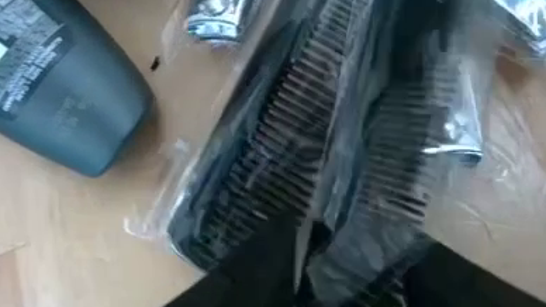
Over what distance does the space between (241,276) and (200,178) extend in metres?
0.04

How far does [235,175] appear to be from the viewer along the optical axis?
4.17 inches

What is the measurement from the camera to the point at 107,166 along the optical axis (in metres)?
0.12

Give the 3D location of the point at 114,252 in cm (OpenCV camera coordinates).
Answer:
(-4.2, 2.7, 12.5)

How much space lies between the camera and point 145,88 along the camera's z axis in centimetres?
11.8

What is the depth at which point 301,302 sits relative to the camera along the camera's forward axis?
94mm

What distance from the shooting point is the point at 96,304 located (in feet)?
0.41

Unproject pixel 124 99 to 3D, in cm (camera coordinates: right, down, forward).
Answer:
(-3.6, -1.3, 11.4)

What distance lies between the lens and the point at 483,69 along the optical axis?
98 millimetres

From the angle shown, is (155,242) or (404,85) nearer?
(404,85)

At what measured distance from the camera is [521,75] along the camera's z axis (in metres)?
0.10

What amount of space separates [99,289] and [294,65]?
7.9cm

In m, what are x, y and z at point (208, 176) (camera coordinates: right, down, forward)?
(-0.015, 0.005, 0.109)

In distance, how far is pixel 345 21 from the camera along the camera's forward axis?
0.329 ft

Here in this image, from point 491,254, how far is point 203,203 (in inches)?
2.55

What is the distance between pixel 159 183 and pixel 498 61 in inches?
3.48

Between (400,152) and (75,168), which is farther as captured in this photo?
(75,168)

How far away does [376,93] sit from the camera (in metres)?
0.10

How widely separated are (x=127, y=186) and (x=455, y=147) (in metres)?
0.08
